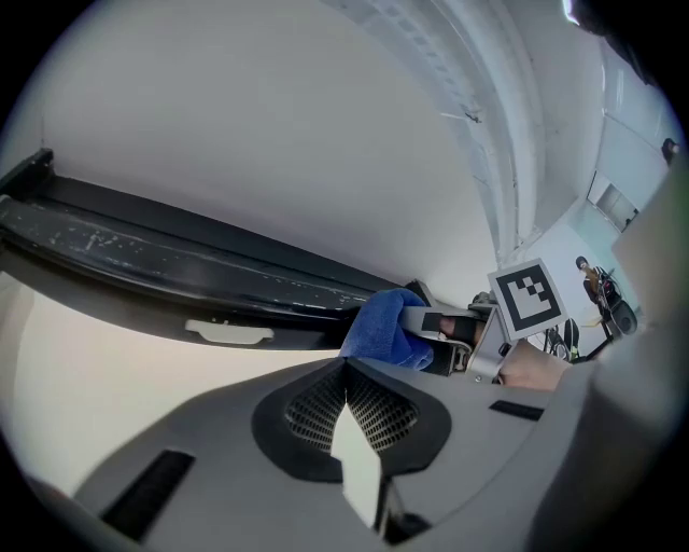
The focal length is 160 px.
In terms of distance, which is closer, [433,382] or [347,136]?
[433,382]

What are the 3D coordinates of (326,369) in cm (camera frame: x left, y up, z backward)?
(1.0, -5.3, -8.7)

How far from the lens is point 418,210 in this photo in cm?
26.4

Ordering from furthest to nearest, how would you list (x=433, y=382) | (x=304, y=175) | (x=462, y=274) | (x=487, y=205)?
(x=462, y=274) → (x=487, y=205) → (x=304, y=175) → (x=433, y=382)

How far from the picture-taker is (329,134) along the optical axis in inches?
5.87

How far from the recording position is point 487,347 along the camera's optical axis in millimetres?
104

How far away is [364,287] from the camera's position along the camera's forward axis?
0.324m

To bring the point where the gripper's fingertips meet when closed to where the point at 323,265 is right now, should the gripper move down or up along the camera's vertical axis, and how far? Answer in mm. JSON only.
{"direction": "up", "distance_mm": 74}

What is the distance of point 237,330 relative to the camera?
0.126 metres

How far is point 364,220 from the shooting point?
261 millimetres

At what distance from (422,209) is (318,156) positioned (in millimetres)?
196

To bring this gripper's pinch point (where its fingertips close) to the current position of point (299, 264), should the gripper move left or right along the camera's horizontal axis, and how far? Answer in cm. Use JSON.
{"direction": "left", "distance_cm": 7.7}

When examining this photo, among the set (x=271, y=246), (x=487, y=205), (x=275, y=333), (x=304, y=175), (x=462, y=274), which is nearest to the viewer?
(x=275, y=333)

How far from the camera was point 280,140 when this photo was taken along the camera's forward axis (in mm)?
143

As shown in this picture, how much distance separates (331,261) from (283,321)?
0.580ft

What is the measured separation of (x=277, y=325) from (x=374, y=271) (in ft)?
0.907

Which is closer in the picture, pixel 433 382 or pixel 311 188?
pixel 433 382

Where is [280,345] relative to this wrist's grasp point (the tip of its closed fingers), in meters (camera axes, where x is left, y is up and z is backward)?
(0.073, -0.016, -0.042)

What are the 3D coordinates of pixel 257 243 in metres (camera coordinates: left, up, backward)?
(0.126, 0.050, -0.219)

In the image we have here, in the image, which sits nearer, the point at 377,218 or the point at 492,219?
the point at 377,218

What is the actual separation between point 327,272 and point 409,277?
0.277 meters

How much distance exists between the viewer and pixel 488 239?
378 mm

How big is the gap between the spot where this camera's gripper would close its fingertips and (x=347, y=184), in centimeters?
20.5

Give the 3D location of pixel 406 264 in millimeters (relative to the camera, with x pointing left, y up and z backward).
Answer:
(-156, 32, -393)

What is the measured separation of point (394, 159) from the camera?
0.604 ft

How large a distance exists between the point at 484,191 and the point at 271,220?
398mm

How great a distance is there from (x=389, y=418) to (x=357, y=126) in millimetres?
256
